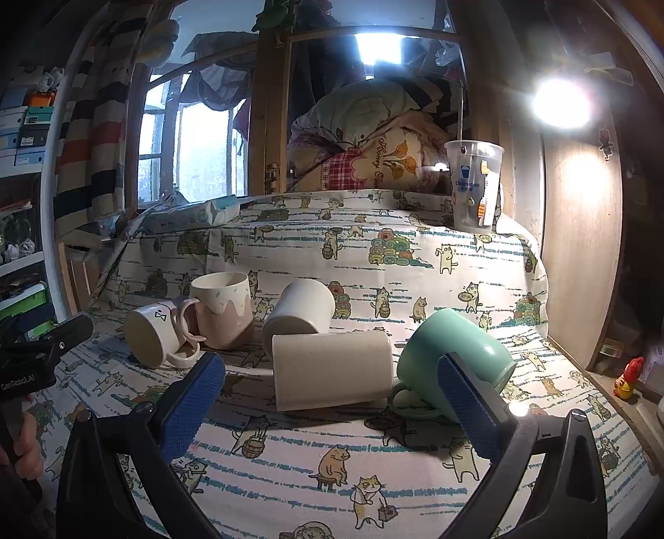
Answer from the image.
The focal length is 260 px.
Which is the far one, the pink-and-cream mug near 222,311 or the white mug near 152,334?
The more distant is the pink-and-cream mug.
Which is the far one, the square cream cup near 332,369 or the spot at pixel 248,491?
The more distant is the square cream cup near 332,369.
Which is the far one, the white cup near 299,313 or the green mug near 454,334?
The more distant is the white cup.
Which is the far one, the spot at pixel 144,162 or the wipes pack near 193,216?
The more distant is the spot at pixel 144,162.
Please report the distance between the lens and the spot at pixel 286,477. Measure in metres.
About 0.146 metres from the camera.
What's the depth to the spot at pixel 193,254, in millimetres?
Approximately 464 millimetres.
